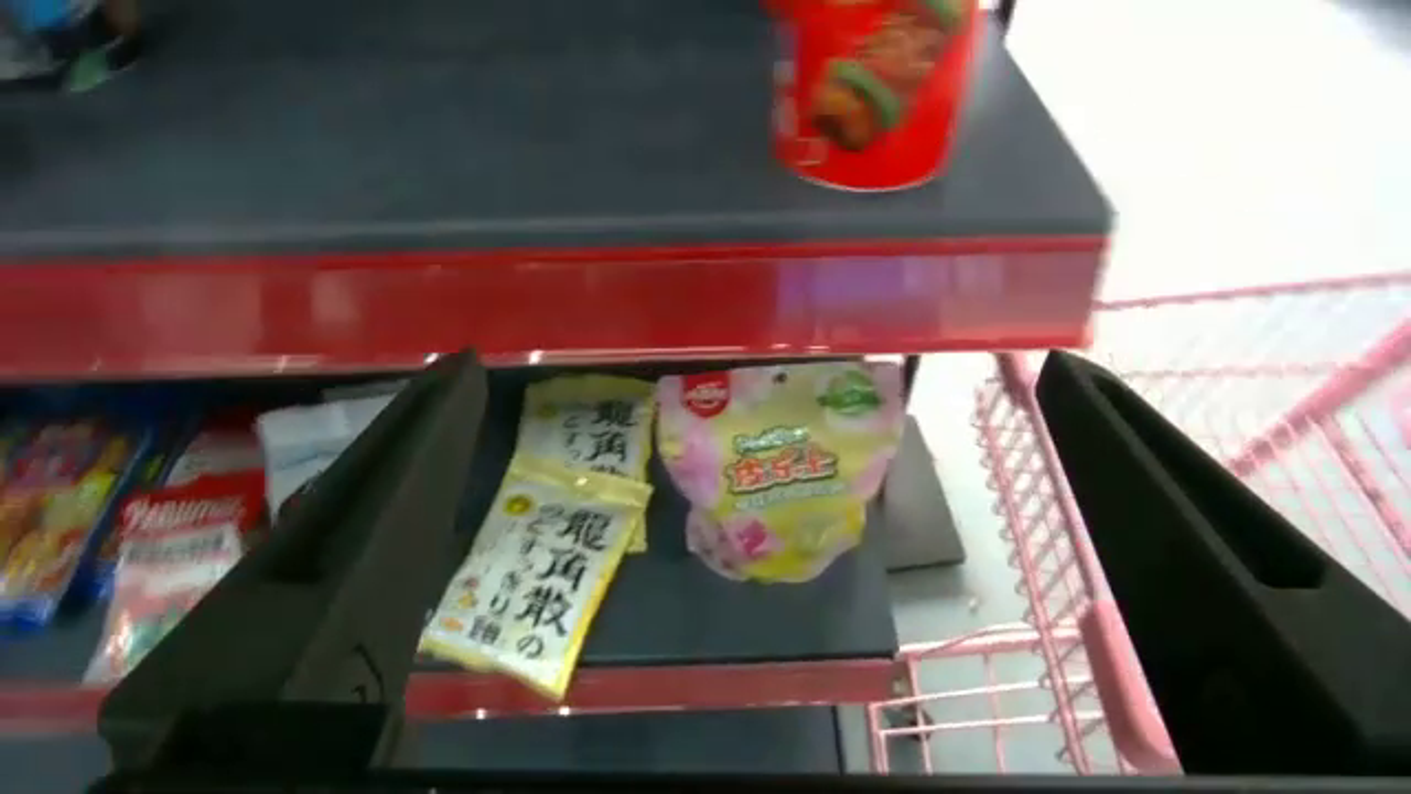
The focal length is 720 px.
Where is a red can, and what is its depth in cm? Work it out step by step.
Position in the image: (874, 54)
Edges: (774, 95), (962, 95)
Size in pixels = 962 − 774 = 188 px
Actual size ≈ 6.3 cm
Distance from the camera = focal length × actual size ÷ size in pixels = 720 × 6.3 ÷ 188 = 24.1 cm
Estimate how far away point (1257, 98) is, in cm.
185.3
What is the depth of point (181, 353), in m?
0.248
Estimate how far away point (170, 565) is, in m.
0.591
